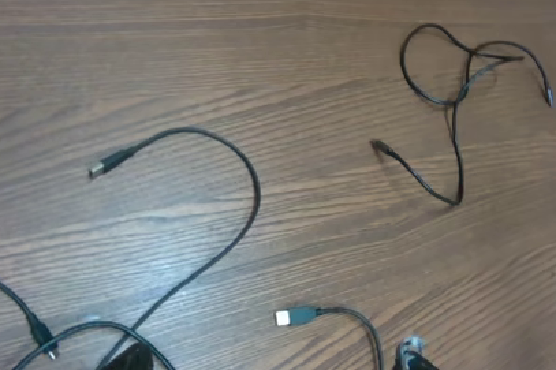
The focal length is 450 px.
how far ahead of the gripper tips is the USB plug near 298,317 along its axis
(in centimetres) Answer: approx. 27.8 cm
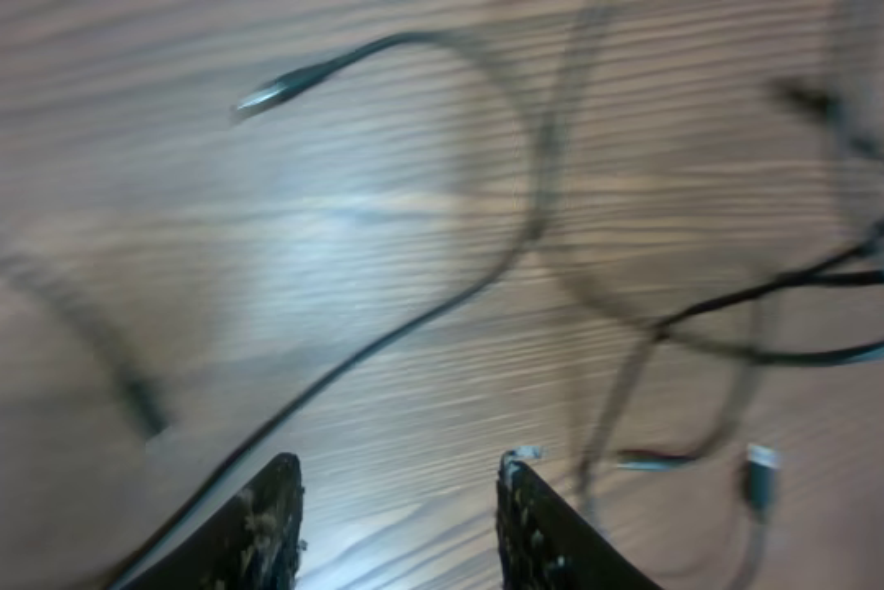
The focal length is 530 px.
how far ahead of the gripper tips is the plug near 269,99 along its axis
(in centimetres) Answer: approx. 19.7 cm
